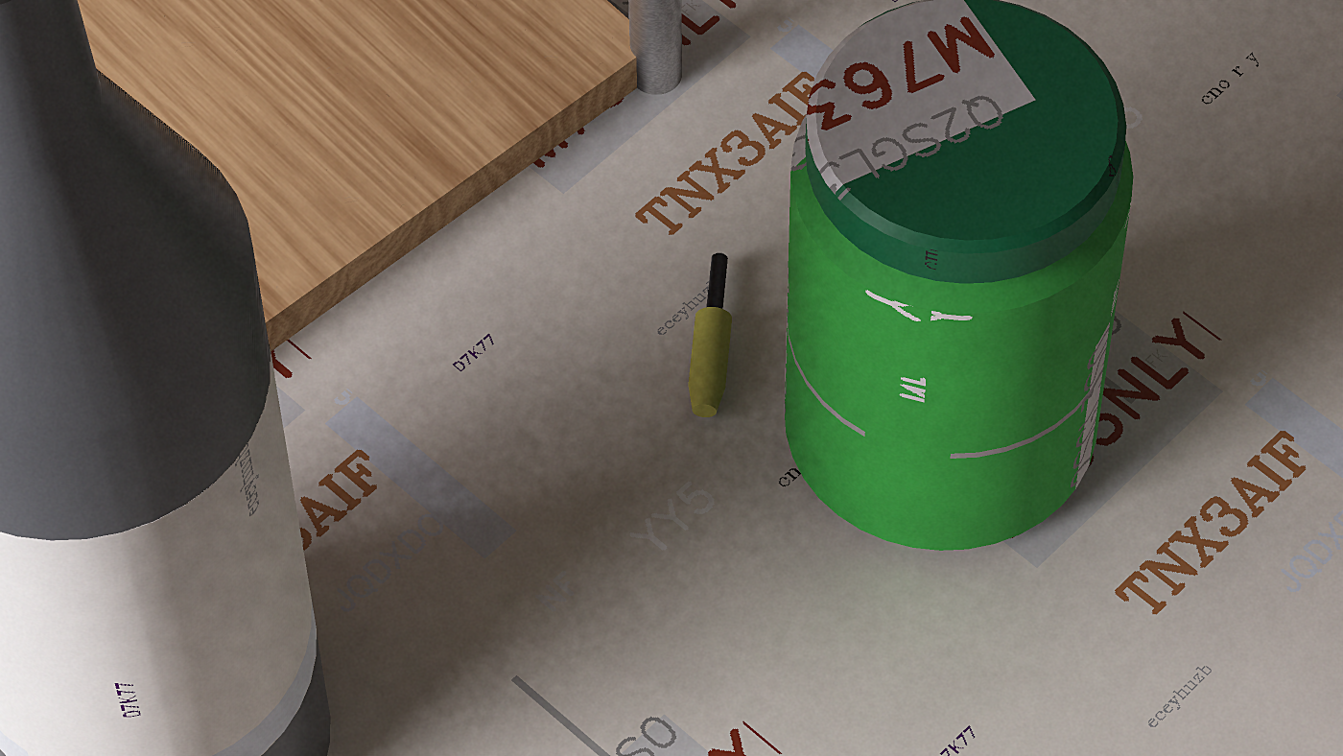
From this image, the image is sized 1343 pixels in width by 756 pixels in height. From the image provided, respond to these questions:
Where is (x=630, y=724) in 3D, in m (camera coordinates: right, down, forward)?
(-0.009, 0.079, 0.930)

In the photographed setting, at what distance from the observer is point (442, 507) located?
96.1 cm

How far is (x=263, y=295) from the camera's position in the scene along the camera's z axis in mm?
979

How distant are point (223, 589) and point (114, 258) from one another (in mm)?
105

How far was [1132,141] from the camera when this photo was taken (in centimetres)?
101.8

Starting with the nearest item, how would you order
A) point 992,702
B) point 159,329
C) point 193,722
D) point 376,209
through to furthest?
point 159,329 → point 193,722 → point 992,702 → point 376,209

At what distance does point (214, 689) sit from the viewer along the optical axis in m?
0.85

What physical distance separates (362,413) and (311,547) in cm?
3.8

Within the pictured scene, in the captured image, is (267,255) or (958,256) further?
(267,255)

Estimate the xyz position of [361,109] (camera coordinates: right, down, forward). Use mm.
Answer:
(-76, -66, 1009)

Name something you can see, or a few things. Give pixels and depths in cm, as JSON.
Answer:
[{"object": "plug", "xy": [711, 344], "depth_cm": 97.5}]

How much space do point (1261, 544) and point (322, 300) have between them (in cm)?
23.1

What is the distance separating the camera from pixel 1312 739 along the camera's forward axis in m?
0.93

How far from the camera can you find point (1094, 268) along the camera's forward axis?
87.1cm

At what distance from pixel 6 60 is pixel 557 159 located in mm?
331

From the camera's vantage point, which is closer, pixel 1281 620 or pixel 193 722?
pixel 193 722

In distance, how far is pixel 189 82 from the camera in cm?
101.4

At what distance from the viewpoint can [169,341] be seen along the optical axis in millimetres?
752
